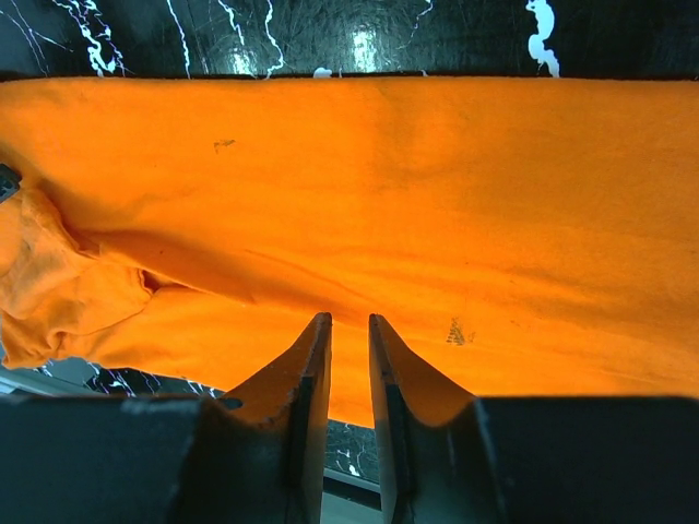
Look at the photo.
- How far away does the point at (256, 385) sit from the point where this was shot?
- About 8.4 cm.
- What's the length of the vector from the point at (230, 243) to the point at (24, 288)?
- About 18.2 cm.
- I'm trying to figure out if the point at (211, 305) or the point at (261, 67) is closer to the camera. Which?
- The point at (261, 67).
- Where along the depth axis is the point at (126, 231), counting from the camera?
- About 24.6 cm.
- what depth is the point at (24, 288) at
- About 29.6 cm.
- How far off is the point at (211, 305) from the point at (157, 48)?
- About 14.0 cm.
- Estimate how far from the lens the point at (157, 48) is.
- About 18.3 cm.
